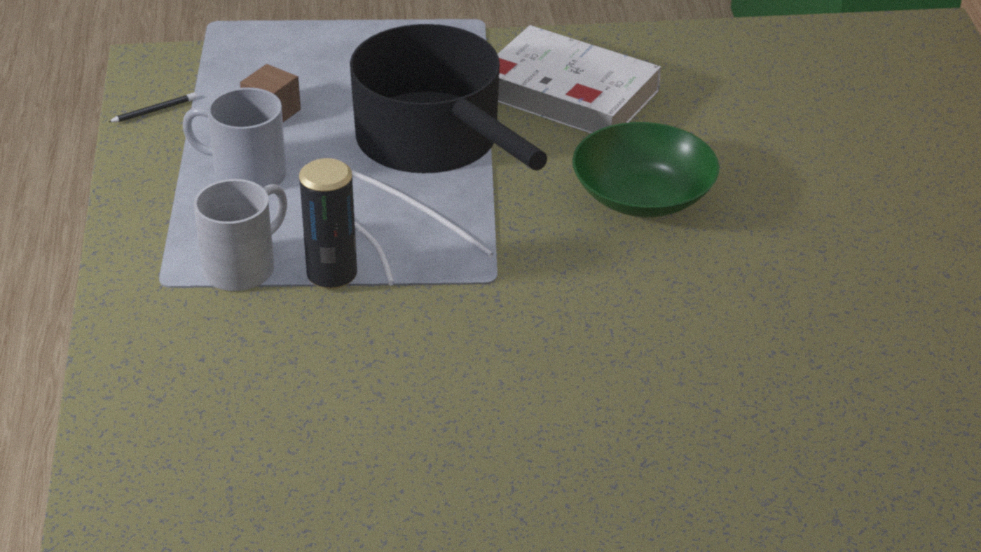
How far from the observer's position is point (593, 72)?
2053 mm

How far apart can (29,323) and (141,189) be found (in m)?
0.98

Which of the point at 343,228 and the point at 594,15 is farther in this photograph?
the point at 594,15

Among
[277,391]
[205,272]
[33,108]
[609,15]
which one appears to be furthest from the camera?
[609,15]

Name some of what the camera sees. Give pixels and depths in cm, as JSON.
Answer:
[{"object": "pen", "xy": [154, 108], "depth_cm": 203.8}, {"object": "bowl", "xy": [645, 168], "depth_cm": 195.9}]

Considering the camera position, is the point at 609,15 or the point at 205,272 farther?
the point at 609,15

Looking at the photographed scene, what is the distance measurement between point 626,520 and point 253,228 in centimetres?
49.2

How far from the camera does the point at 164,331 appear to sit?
1742 mm

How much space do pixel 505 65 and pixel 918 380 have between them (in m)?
0.65

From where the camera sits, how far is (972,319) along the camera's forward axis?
1768 mm

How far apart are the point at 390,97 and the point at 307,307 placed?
1.267 ft

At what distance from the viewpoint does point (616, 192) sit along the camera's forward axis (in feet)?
6.31

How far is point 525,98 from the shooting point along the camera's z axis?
204.1cm

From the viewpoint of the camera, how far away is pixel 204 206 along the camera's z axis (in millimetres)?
1787

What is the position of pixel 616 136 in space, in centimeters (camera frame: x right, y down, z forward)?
(14.3, -15.8, 196.0)

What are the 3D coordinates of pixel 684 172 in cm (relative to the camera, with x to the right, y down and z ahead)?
(21.8, -11.6, 194.1)

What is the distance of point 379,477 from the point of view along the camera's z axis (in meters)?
1.59

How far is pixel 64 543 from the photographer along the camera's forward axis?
4.995 ft
